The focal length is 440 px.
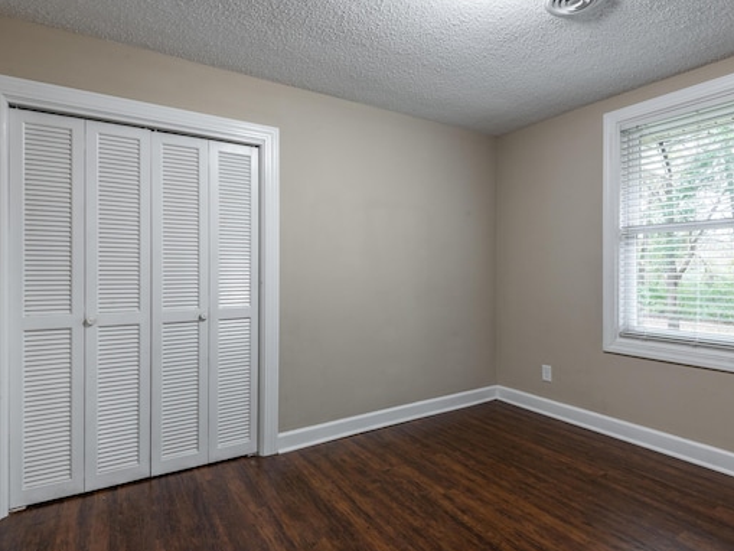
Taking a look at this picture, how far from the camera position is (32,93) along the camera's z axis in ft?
7.44

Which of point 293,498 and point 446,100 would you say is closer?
point 293,498

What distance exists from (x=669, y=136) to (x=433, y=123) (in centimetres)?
171

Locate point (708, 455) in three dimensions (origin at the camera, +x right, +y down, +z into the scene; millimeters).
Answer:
(2075, 1089, 2520)

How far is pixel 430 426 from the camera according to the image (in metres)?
3.33

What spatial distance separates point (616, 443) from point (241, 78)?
347 centimetres

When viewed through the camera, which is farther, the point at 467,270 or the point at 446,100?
the point at 467,270

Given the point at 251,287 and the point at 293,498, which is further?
the point at 251,287

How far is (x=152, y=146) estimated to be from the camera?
2.59 m

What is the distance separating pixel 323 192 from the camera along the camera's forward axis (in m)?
3.11

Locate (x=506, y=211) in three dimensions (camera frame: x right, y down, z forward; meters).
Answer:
(1.29, -0.59, 3.94)

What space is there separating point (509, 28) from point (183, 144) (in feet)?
6.37

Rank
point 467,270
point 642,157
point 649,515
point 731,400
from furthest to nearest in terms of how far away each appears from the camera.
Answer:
1. point 467,270
2. point 642,157
3. point 731,400
4. point 649,515

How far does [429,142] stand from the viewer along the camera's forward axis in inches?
142

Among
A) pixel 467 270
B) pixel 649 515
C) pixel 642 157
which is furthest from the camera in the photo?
pixel 467 270

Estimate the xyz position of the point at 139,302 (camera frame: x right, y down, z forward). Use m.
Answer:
(-1.30, 0.15, 2.56)

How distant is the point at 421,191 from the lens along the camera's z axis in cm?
358

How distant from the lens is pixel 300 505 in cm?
224

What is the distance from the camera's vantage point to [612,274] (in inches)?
121

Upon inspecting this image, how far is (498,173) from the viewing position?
403 centimetres

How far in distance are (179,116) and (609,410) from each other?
3468 millimetres

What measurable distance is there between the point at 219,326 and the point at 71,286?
80 cm

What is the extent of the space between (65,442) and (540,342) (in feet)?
10.9
